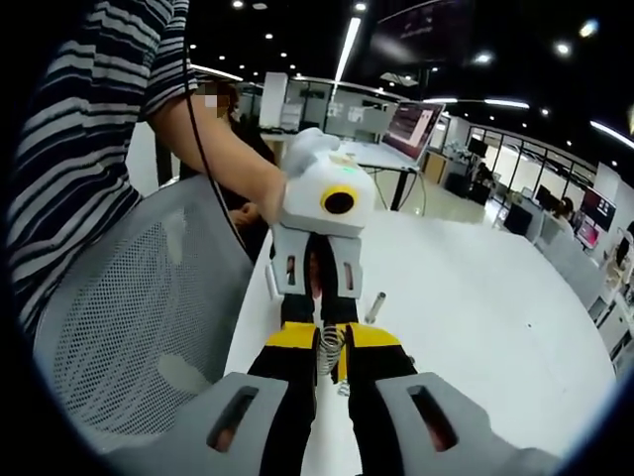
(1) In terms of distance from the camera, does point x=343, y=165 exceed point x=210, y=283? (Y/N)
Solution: N
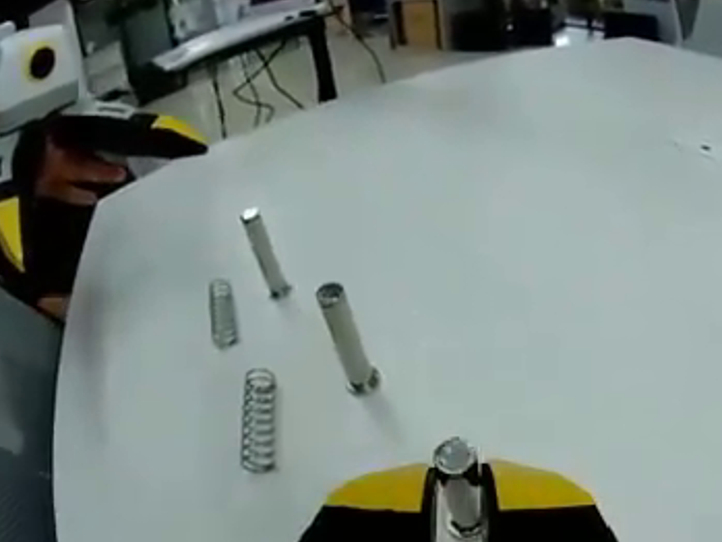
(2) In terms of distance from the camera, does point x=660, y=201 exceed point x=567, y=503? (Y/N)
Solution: Y
